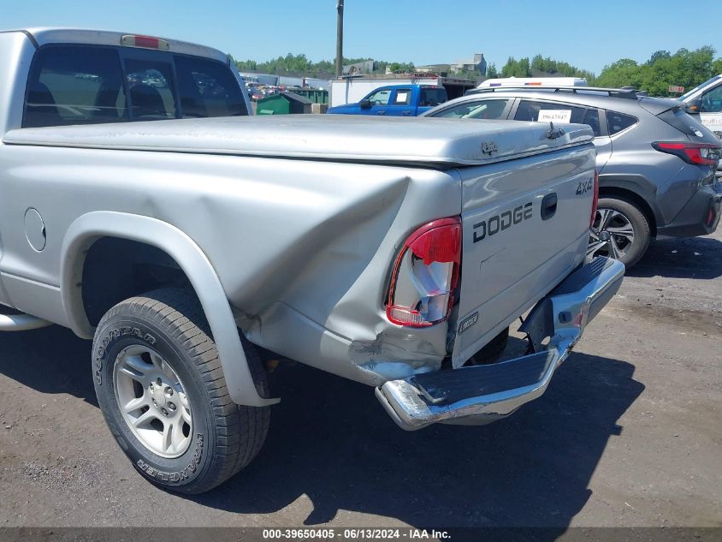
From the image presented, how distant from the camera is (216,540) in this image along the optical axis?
8.48 ft

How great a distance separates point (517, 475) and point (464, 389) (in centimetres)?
112

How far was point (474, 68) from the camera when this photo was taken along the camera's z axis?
35754 mm

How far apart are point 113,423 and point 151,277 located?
0.74 metres

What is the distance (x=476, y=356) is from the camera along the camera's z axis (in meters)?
3.58

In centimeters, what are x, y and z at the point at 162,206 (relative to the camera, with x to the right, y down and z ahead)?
(-80, -26, 251)

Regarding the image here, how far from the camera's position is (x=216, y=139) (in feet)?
8.19

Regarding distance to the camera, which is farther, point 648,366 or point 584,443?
point 648,366

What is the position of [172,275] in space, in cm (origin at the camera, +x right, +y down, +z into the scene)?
(-95, 2, 315)

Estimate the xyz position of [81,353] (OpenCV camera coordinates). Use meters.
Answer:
(-1.93, 0.57, 4.32)

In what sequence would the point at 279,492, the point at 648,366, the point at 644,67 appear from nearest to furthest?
the point at 279,492 → the point at 648,366 → the point at 644,67

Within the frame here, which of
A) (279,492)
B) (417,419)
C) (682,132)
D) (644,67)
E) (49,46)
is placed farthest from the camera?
(644,67)

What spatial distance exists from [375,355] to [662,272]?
5668 mm

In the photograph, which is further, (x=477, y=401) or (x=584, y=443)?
(x=584, y=443)

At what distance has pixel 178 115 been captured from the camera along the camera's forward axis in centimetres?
427

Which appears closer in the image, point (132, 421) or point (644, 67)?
point (132, 421)

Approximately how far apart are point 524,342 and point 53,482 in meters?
3.15

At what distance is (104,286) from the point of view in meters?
3.21

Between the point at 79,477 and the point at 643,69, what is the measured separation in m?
43.4

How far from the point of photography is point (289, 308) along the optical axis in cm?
235

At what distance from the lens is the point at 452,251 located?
2151 millimetres

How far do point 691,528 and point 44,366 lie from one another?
3.82 meters

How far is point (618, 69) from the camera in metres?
46.3
